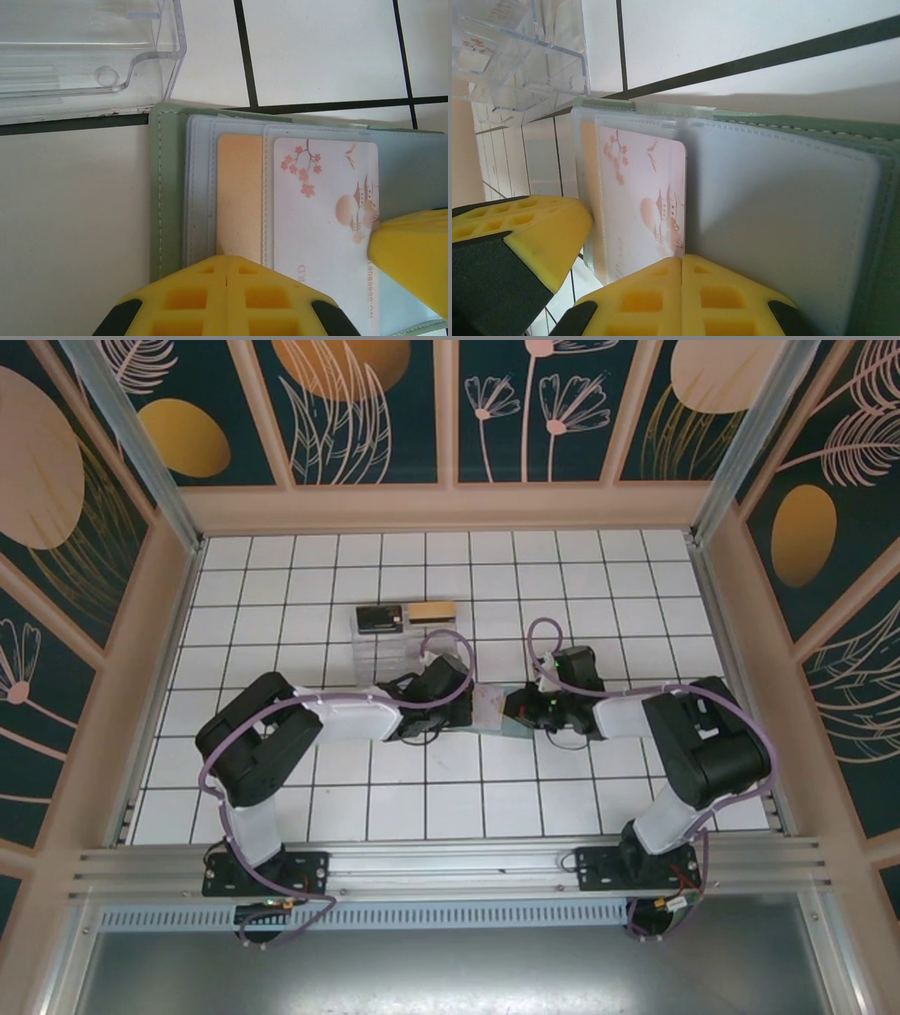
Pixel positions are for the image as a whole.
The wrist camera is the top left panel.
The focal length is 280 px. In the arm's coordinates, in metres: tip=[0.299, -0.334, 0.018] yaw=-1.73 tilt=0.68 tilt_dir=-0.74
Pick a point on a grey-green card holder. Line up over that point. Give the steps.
Grey-green card holder: at (165, 203)
Going straight down, the gripper lands at: (214, 262)
Offset right in the picture ≈ -0.019 m
Offset up in the picture ≈ 0.023 m
Picture right, in the arm's axes = (cos(yaw), sin(yaw)) = (cos(-1.73), sin(-1.73)) = (-0.159, -0.987)
Picture up, in the arm's axes = (-sin(yaw), cos(yaw)) = (0.987, -0.159)
Move = offset right × picture right + offset up × picture up = -0.019 × (-0.159, -0.987) + 0.023 × (0.987, -0.159) = (0.026, 0.015) m
Goal = tip + move = (0.299, -0.334) + (0.026, 0.015) = (0.325, -0.319) m
Distance to move = √(0.026² + 0.015²) = 0.030 m
Lined up before moving (within 0.02 m)? 0.030 ≥ 0.02, so no
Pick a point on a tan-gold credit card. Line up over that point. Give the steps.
Tan-gold credit card: at (240, 189)
Going straight down, the gripper lands at: (214, 262)
Offset right in the picture ≈ 0.005 m
Offset up in the picture ≈ 0.028 m
Picture right, in the arm's axes = (cos(yaw), sin(yaw)) = (cos(-1.73), sin(-1.73)) = (-0.159, -0.987)
Picture up, in the arm's axes = (-sin(yaw), cos(yaw)) = (0.987, -0.159)
Move = offset right × picture right + offset up × picture up = 0.005 × (-0.159, -0.987) + 0.028 × (0.987, -0.159) = (0.027, -0.009) m
Goal = tip + move = (0.299, -0.334) + (0.027, -0.009) = (0.326, -0.343) m
Distance to move = √(0.027² + (-0.009)²) = 0.028 m
Lined up before moving (within 0.02 m)? 0.028 ≥ 0.02, so no
